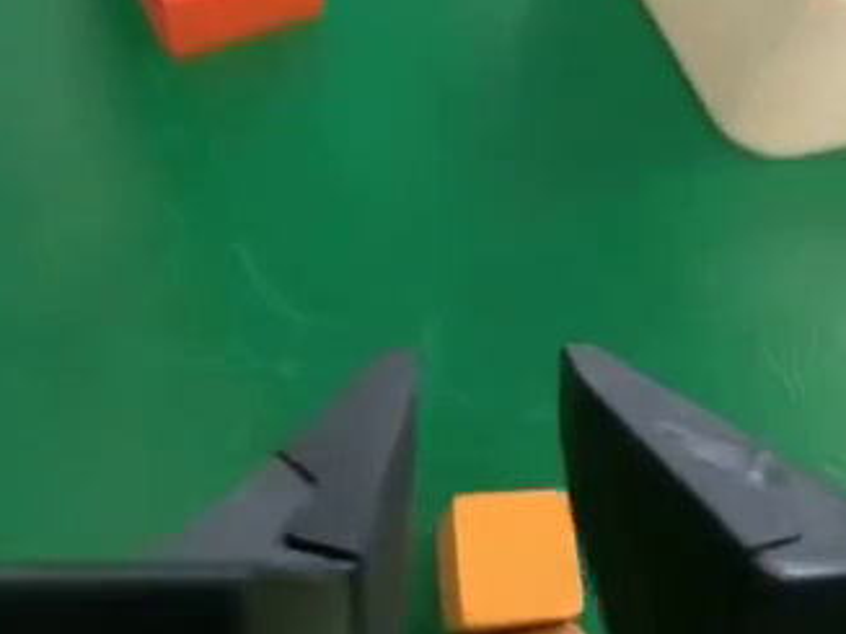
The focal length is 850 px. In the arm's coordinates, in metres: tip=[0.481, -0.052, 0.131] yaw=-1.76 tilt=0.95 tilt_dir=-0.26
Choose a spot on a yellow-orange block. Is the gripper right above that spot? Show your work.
Yellow-orange block: at (510, 560)
Spot straight below the gripper: (414, 605)
Error right in the picture: about 0.020 m
Error up in the picture: about 0.005 m
Picture right, in the arm's axes = (cos(yaw), sin(yaw)) = (cos(-1.76), sin(-1.76)) = (-0.188, -0.982)
Picture up, in the arm's axes = (-sin(yaw), cos(yaw)) = (0.982, -0.188)
Move = error right * picture right + error up * picture up = 0.020 * (-0.188, -0.982) + 0.005 * (0.982, -0.188) = (0.001, -0.021) m
Target = tip + move = (0.481, -0.052) + (0.001, -0.021) = (0.482, -0.073) m
Distance to move = sqrt(0.001^2 + (-0.021)^2) = 0.021 m
Lined up (within 0.02 m)? 0.021 >= 0.02, so no
